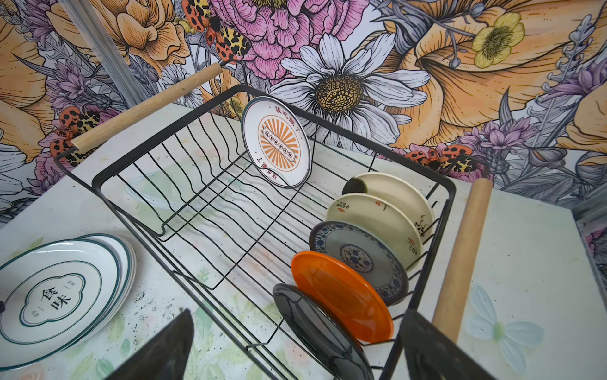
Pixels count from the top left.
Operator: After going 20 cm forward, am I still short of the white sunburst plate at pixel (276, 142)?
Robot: Yes
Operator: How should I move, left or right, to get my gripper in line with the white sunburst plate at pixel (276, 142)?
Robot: Left
